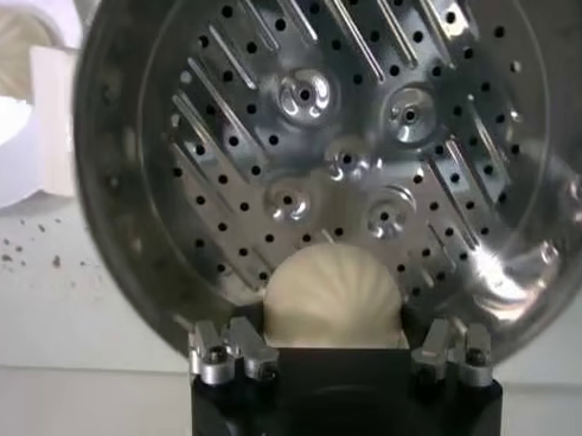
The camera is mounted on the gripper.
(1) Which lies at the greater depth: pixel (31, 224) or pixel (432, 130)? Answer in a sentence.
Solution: Looking at pixel (31, 224) and pixel (432, 130), the one further back is pixel (31, 224).
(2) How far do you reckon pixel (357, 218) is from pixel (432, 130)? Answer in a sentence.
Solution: Pixel (357, 218) and pixel (432, 130) are 80 millimeters apart.
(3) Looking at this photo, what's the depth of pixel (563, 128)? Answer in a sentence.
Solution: Looking through the camera, pixel (563, 128) is about 241 millimeters away.
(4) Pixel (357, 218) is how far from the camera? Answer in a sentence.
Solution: Pixel (357, 218) sits 284 millimeters from the camera.
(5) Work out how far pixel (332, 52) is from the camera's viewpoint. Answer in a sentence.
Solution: The camera sees pixel (332, 52) at a depth of 249 millimeters.
